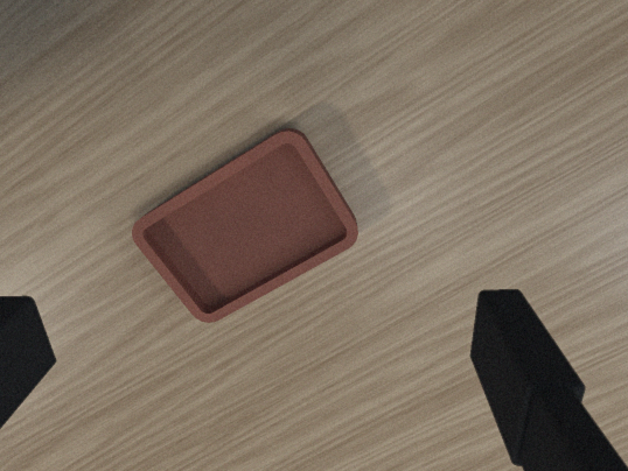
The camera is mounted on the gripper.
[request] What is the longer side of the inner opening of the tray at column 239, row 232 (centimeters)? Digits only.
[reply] 10
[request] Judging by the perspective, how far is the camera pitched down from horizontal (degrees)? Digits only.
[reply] 70
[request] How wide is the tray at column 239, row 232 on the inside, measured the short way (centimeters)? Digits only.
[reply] 6
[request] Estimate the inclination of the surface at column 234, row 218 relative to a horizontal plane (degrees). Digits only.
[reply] 0
